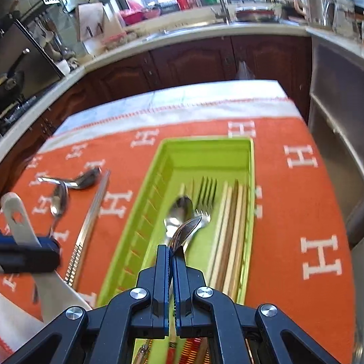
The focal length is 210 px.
how far apart the green tray at (251, 180) and the spot at pixel (106, 282)
Answer in centimetres.
16.7 centimetres.
Which is the far one, the orange cloth at (293, 207) or the steel spoon at (188, 228)?
The orange cloth.
Find the real distance, not the image one, between the steel spoon at (188, 228) and the spot at pixel (180, 133). Answer in centimetres.
25.9 centimetres.
Along the optical axis, what's the offset from the spot at pixel (106, 282) to the green tray at (251, 180)? Answer in centimetres.
4.1 centimetres.
